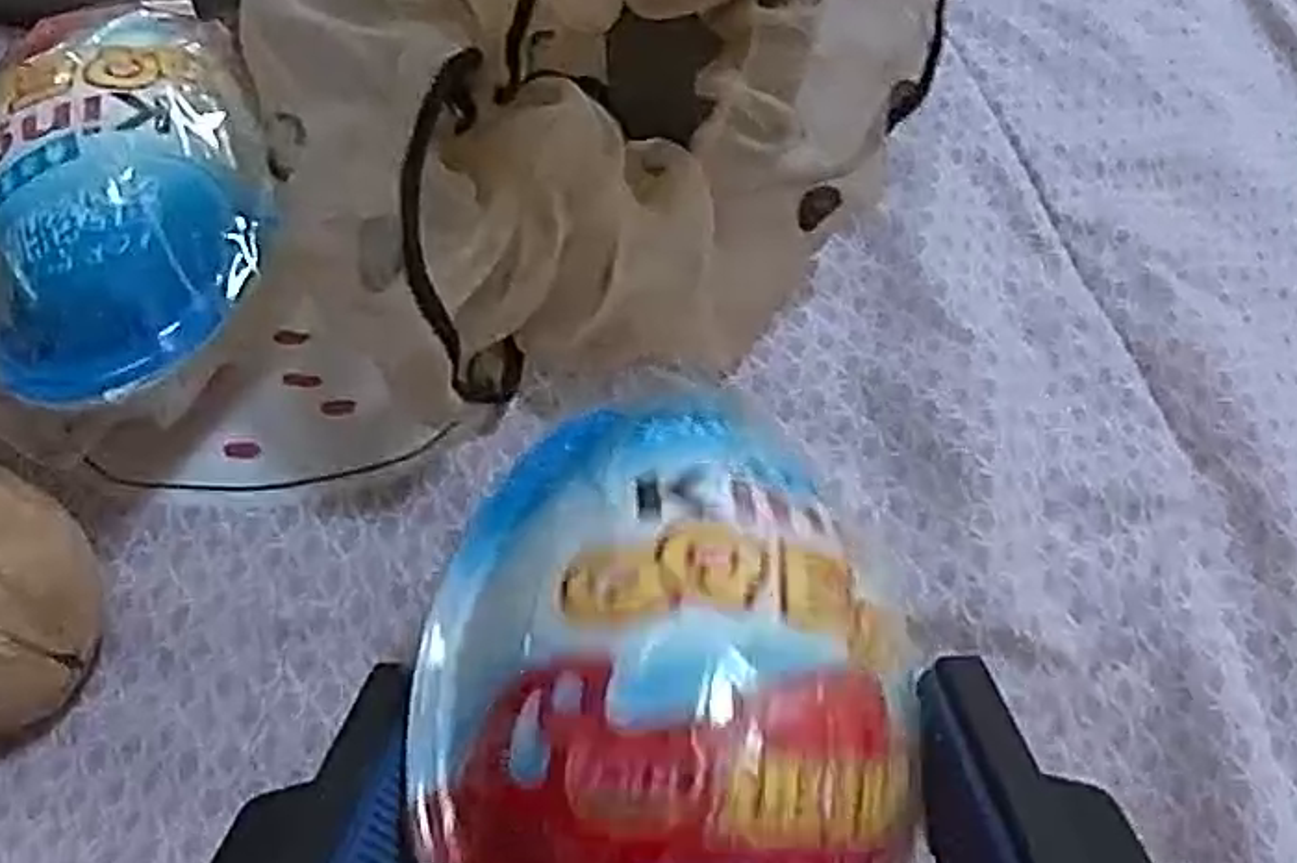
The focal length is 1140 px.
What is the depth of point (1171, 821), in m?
0.129
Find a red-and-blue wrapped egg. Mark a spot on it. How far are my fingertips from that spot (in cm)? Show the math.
Where the fingertips would meet: pixel (697, 710), depth ≈ 12.9 cm
Red-and-blue wrapped egg: pixel (671, 739), depth ≈ 9.1 cm
Ahead = object depth - fingertip depth = 9.1 - 12.9 = -3.8 cm
Right of the fingertips ≈ -0.2 cm
Down from the fingertips ≈ -0.8 cm
Total distance = √(ahead² + right² + down²) = √((-3.8)² + (-0.2)² + (-0.8)²) = 3.9 cm
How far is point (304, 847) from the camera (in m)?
0.085
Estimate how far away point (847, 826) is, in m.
0.094
